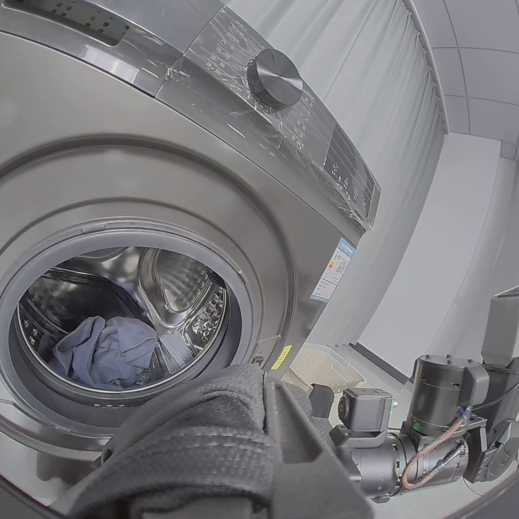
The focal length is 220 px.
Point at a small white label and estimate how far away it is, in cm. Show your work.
Pixel: (341, 256)
Opposite edges: (318, 300), (348, 243)
Apparent size = √((348 − 318)² + (300 − 243)²) = 64 px
Physical size ≈ 11.1 cm
Depth = focal length × physical size / apparent size = 220 × 11.1 / 64 = 38.2 cm
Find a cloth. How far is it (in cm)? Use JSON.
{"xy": [101, 354], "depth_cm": 36.5}
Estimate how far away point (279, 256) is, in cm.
28.9
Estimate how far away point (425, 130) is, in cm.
162.8
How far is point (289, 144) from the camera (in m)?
0.213
